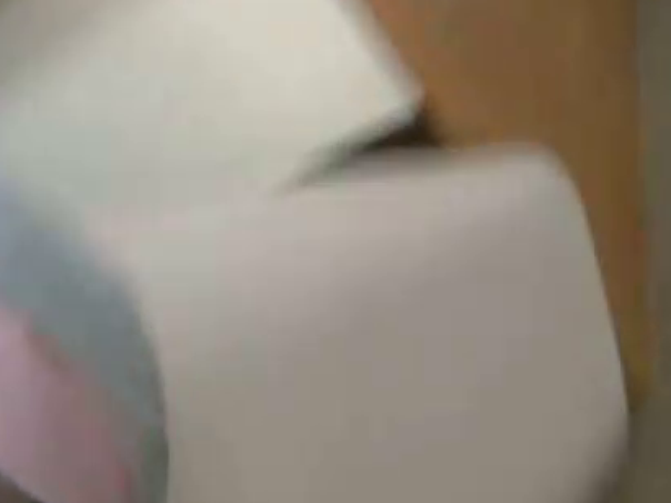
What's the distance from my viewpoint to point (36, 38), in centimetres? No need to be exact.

About 38 cm from the camera.

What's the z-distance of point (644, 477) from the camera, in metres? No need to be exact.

Point (644, 477) sits about 0.53 m away.

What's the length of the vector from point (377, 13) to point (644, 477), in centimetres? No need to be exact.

About 33 cm, straight-line.

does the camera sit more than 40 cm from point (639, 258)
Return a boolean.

true

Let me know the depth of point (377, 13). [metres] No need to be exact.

Looks like 0.35 m.

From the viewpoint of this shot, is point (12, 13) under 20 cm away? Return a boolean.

false

